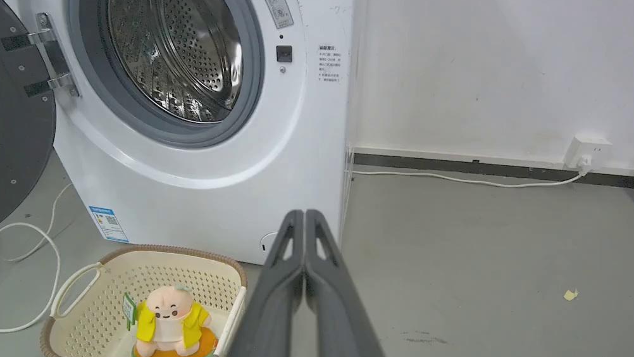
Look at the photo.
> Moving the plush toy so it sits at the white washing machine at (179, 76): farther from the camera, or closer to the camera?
Farther.
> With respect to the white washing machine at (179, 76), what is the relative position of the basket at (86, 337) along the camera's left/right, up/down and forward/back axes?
Left 1.8 inches; down 23.2 inches; back 12.6 inches.
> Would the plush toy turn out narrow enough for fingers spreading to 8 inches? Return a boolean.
True
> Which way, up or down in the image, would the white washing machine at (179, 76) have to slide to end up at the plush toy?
Down.
